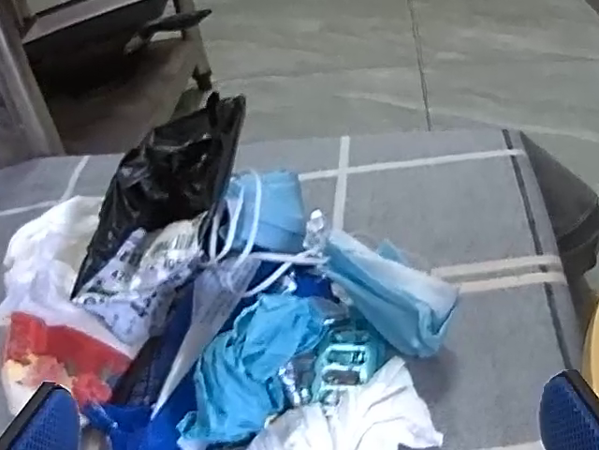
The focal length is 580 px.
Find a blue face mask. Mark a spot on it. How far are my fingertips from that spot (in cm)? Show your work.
Where the fingertips would meet: pixel (318, 384), depth ~ 12.9 cm
Blue face mask: pixel (401, 300), depth ~ 28.1 cm
Ahead = object depth - fingertip depth = 28.1 - 12.9 = 15.2 cm
Right of the fingertips ~ 4.3 cm
Down from the fingertips ~ 0.1 cm
Total distance = sqrt(ahead**2 + right**2 + down**2) = sqrt(15.2**2 + 4.3**2 + 0.1**2) = 15.8 cm
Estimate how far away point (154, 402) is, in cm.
28.6
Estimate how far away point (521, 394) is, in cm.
28.2
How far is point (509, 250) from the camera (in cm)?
36.0
